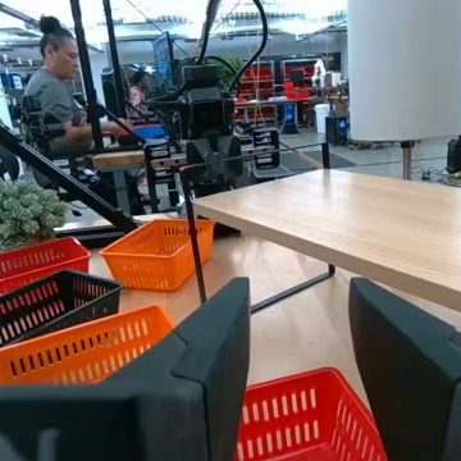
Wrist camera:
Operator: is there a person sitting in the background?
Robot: yes
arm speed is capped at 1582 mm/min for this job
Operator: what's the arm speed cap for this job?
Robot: 1582 mm/min
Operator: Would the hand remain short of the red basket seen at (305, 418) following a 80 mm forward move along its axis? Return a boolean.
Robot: true
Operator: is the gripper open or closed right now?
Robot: open
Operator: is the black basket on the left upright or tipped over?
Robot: upright
